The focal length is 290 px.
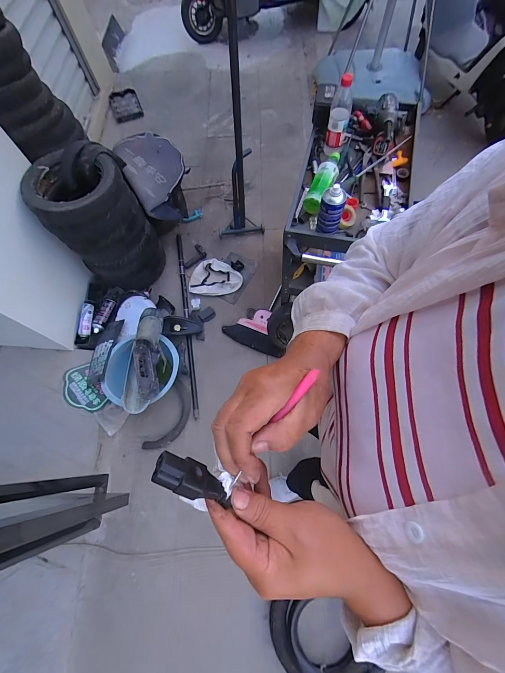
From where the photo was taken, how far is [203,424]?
54.43 inches

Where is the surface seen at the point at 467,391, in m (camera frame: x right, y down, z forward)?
(0.143, 0.037, 0.194)

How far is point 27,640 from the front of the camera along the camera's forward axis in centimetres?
108.3

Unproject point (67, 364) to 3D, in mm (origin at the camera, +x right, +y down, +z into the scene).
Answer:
(-941, 141, 1478)

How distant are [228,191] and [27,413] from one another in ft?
5.606

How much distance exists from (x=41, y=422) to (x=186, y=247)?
1183mm

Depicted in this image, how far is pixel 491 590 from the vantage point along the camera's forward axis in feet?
0.511

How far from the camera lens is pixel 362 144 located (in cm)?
105.6

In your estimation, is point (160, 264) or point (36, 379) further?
point (160, 264)

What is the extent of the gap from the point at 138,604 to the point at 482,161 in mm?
1648

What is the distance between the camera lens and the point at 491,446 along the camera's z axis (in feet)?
0.569

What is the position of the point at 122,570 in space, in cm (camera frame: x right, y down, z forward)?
(-52.9, 95.3, 118.2)

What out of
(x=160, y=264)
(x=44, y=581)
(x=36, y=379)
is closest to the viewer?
(x=44, y=581)

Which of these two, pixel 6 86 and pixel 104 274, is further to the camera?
pixel 104 274

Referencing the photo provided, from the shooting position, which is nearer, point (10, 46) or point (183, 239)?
point (10, 46)

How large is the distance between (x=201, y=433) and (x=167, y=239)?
1176mm

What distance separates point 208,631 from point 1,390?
4.398 feet

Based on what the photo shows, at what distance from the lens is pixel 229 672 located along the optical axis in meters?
1.097

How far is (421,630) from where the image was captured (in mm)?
212

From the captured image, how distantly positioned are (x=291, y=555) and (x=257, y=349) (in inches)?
51.06

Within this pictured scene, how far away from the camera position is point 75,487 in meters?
0.922

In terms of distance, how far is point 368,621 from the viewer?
221mm

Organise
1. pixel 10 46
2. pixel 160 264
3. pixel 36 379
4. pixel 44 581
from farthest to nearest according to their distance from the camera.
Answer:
pixel 160 264 → pixel 36 379 → pixel 44 581 → pixel 10 46
